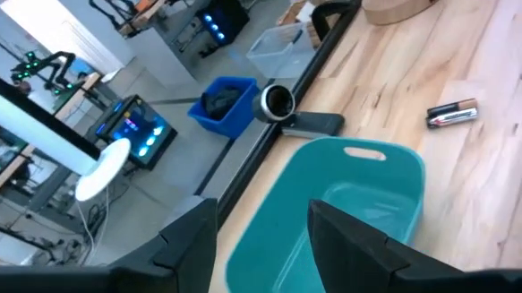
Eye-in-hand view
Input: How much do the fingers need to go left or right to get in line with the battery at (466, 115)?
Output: Right by 9.9 in
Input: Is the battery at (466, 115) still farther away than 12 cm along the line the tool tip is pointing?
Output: Yes
